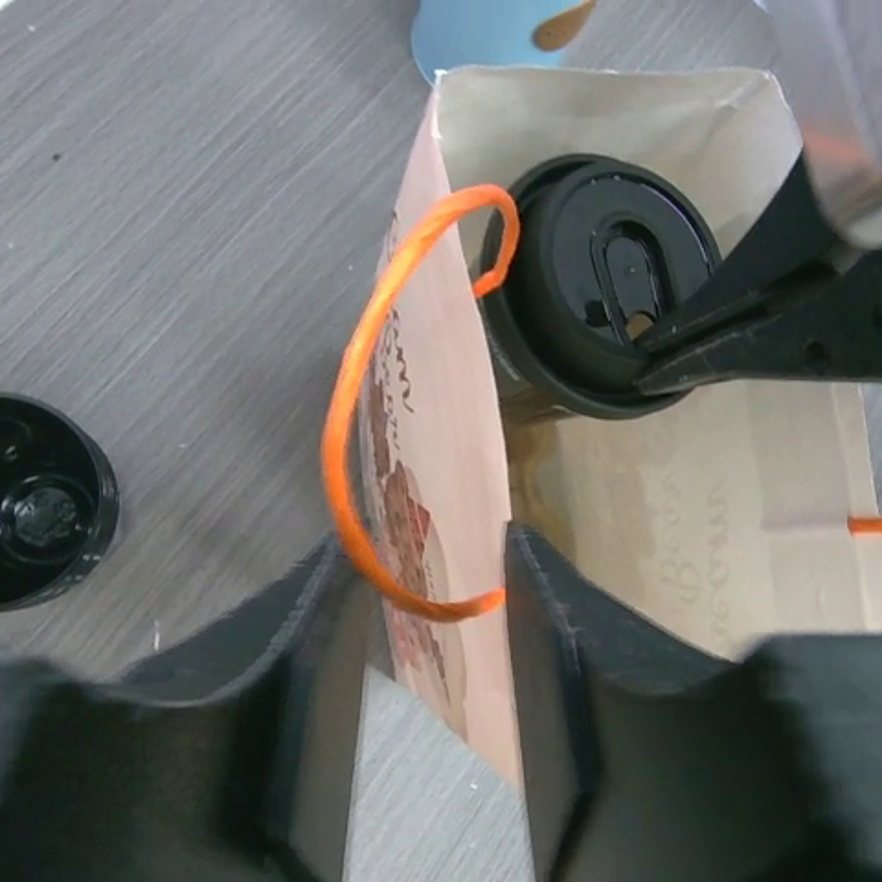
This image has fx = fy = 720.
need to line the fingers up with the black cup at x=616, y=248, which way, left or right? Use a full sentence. To grasp the black cup at x=616, y=248, the jaws have to slide right.
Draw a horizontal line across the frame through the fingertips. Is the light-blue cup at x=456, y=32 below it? No.
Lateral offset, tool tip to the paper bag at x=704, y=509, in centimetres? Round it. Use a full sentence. Centering the tool tip on the paper bag at x=704, y=509 calls for a sideways translation of 11 cm right.
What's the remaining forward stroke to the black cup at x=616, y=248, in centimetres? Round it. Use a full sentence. Moving straight along its axis, the tool tip reaches the level of the black cup at x=616, y=248 after 11 cm.
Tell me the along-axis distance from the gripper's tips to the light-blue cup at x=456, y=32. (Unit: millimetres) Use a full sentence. Projected onto the approach axis, the distance from the fingertips to the light-blue cup at x=456, y=32 comes to 416 mm.
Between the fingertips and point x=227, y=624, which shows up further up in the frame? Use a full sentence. In the frame, the fingertips appear further up.
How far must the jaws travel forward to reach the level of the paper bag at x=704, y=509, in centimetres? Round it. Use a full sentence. The fingertips would draw level with the paper bag at x=704, y=509 after a forward move of 9 cm.
